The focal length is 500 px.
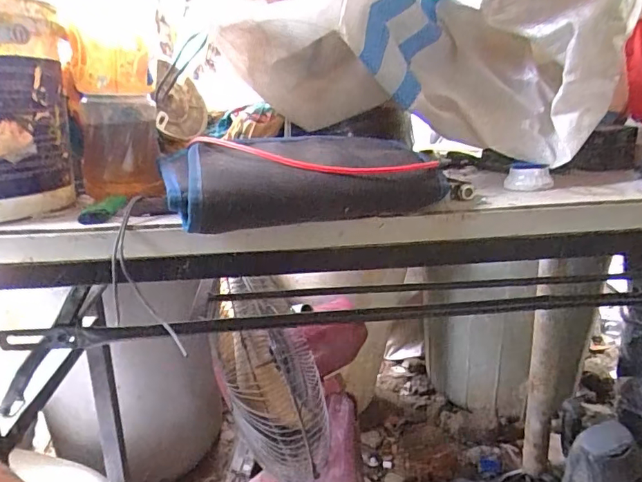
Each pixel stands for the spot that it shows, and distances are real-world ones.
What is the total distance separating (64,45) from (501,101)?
1.511 ft

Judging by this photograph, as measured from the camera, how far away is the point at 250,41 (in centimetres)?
48.1

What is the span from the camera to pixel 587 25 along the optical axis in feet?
1.562

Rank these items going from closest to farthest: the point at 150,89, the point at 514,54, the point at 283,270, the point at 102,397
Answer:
the point at 283,270, the point at 150,89, the point at 514,54, the point at 102,397

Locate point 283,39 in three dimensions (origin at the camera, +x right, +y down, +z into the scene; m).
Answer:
(-0.035, -0.190, 0.472)

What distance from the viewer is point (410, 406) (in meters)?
1.408

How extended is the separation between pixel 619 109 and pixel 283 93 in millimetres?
474

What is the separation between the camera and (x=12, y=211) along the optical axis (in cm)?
42.8

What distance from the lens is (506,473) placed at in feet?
3.508

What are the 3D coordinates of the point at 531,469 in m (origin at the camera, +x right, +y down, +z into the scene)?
(0.441, 0.480, 1.052)

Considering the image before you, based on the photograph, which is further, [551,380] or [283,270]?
[551,380]

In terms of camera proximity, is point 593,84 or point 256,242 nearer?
point 256,242

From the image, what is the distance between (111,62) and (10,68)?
0.085m

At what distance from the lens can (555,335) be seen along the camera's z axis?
38.69 inches

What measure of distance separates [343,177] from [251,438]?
2.037 ft

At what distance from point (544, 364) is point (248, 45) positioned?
0.851 meters

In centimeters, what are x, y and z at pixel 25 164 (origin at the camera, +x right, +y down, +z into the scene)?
(-25.9, -6.7, 43.3)

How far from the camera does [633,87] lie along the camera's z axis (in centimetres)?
68.2

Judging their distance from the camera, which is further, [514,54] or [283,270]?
[514,54]

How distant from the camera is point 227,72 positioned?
544mm

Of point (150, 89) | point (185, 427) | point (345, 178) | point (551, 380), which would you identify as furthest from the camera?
point (185, 427)

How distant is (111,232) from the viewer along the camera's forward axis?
0.414m

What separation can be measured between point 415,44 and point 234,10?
187mm
